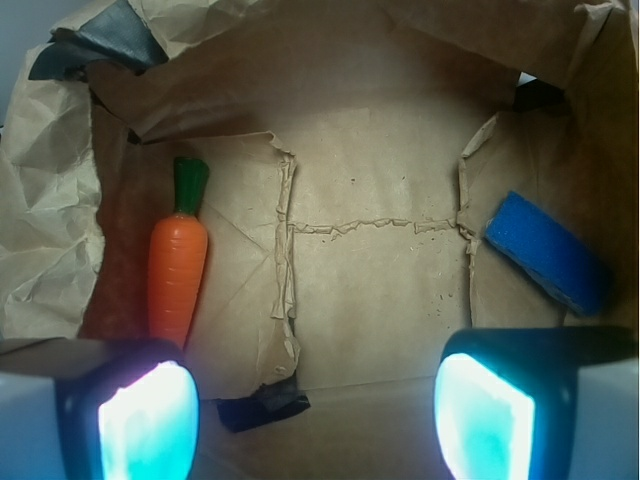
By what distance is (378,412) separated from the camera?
182 millimetres

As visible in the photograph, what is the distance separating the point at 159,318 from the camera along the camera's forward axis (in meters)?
0.18

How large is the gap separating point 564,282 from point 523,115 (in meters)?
0.10

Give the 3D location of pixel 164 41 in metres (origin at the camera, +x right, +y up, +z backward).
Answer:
(-0.047, 0.069, -0.107)

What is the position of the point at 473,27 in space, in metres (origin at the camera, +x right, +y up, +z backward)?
(0.075, 0.096, -0.137)

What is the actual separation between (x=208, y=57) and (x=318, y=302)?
5.69 inches

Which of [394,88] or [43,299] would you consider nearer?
[43,299]

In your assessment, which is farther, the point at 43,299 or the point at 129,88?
the point at 129,88

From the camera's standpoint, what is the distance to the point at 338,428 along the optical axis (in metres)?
0.18

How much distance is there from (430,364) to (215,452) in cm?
13.4

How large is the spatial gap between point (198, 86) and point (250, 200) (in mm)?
70

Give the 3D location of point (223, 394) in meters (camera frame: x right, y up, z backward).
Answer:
(-0.046, -0.085, -0.184)

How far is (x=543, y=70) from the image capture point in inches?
5.41

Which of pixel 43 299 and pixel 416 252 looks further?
pixel 416 252

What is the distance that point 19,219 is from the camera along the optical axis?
9.4cm

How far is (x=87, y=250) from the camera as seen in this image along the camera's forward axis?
0.10 m

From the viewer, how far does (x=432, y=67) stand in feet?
0.61

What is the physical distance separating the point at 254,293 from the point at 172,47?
0.420 feet

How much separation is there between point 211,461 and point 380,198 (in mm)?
183

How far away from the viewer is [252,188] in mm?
200

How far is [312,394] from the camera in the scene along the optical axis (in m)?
0.18
